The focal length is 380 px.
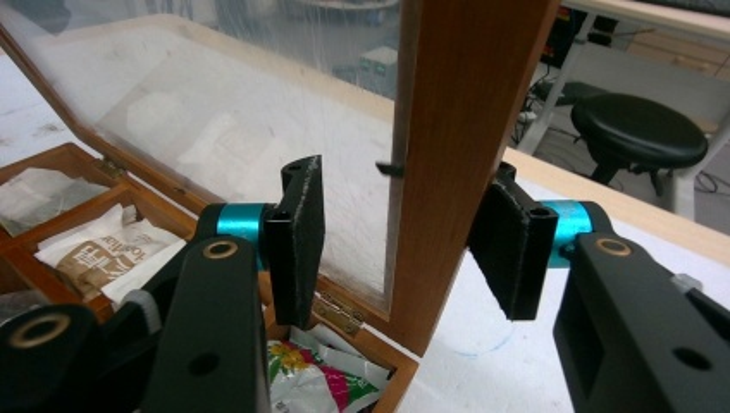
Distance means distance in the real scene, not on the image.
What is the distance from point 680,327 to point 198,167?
0.612 feet

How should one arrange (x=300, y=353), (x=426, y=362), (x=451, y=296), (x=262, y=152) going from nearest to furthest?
(x=262, y=152) → (x=300, y=353) → (x=426, y=362) → (x=451, y=296)

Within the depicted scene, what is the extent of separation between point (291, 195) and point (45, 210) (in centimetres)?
20.4

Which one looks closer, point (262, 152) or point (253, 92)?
point (253, 92)

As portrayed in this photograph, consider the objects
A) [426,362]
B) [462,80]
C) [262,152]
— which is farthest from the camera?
[426,362]

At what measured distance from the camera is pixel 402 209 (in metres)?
0.098

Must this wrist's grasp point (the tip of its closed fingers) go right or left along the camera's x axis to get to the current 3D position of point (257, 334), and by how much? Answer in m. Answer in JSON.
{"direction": "left", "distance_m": 0.025}

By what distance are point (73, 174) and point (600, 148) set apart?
105.7cm

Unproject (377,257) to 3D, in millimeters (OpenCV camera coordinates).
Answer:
(5, 18, 133)

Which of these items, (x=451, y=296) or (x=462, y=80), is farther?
(x=451, y=296)

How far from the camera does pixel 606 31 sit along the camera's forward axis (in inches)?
86.86

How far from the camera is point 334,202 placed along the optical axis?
12.4 centimetres

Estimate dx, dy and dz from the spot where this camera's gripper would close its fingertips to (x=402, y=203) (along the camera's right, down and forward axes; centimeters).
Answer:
(0.1, -0.7, -1.6)

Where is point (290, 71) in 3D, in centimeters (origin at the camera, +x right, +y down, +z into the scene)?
(-1.8, -3.3, 9.1)

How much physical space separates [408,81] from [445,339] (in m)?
0.191

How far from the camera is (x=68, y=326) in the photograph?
5.5 centimetres

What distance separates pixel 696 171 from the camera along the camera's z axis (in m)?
1.452

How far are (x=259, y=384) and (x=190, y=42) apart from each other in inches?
3.98

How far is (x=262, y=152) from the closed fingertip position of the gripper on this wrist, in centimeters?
5.5

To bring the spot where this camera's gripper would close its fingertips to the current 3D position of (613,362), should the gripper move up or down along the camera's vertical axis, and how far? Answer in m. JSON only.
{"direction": "down", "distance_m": 0.018}

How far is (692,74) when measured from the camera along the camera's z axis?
1.356m

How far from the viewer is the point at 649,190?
4.952 feet

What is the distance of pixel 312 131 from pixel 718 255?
0.396m

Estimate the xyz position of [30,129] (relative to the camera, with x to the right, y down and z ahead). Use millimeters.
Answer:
(-299, -68, 332)

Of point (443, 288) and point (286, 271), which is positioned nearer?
point (286, 271)

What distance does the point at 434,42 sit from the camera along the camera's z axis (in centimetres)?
6.3

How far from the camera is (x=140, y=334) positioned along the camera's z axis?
0.219 ft
